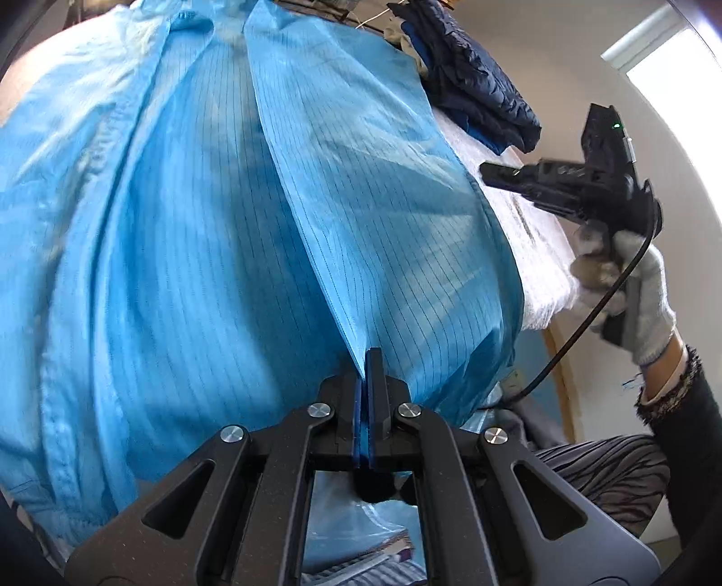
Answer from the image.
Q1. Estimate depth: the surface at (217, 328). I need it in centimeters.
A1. Approximately 10.5 cm

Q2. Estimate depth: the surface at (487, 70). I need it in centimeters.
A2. Approximately 27.9 cm

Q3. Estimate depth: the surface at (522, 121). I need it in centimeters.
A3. Approximately 36.1 cm

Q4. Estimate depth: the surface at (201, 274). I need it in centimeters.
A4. Approximately 10.9 cm

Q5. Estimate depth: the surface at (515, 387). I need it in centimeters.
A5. Approximately 69.3 cm

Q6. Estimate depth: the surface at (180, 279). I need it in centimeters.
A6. Approximately 10.4 cm

